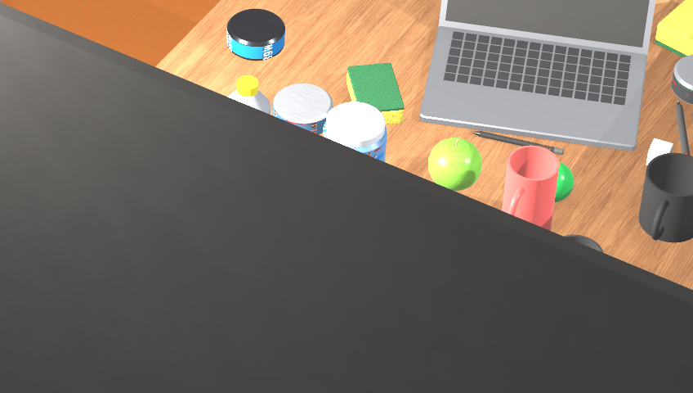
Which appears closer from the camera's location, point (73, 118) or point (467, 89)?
point (73, 118)

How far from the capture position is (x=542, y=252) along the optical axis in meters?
2.967

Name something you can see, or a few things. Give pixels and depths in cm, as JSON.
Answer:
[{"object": "mug", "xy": [531, 185], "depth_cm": 349.5}]

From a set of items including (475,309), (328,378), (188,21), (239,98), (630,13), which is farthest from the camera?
(188,21)

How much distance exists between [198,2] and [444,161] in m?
1.805

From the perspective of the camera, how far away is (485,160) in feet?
12.082

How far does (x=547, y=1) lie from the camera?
384.2cm

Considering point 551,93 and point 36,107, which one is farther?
point 551,93

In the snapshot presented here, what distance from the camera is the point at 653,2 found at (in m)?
3.823

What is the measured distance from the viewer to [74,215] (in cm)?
336.6

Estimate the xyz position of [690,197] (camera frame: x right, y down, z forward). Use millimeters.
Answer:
(463, 2, 3524)

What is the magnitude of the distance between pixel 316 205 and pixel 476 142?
2.099 feet

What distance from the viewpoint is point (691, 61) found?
12.485 ft

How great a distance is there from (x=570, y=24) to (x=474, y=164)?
0.361m

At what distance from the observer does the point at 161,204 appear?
10.704 ft

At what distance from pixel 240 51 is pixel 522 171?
495 mm

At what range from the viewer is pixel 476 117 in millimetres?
3731

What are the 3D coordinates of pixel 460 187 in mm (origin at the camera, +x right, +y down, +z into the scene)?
(157, -12, 3607)
